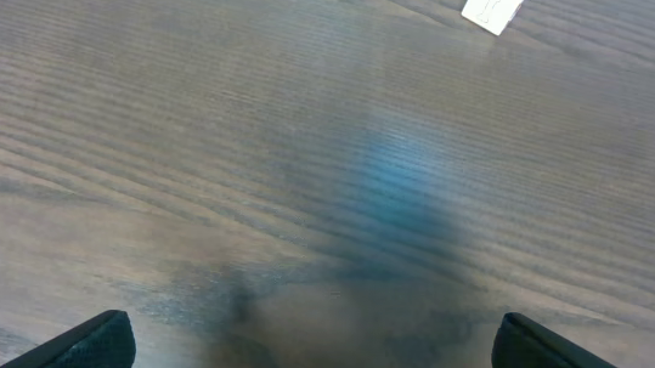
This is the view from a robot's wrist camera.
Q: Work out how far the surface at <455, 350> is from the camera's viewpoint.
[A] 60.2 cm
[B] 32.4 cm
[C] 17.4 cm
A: C
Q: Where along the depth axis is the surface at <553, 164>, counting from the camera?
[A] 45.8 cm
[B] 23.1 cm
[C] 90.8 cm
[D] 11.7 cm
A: B
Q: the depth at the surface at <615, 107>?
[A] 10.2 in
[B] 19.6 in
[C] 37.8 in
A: A
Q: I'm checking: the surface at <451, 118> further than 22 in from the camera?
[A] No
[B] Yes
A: A
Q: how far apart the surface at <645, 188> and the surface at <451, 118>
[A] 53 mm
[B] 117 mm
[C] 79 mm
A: B
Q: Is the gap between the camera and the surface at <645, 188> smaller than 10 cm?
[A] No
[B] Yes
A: A
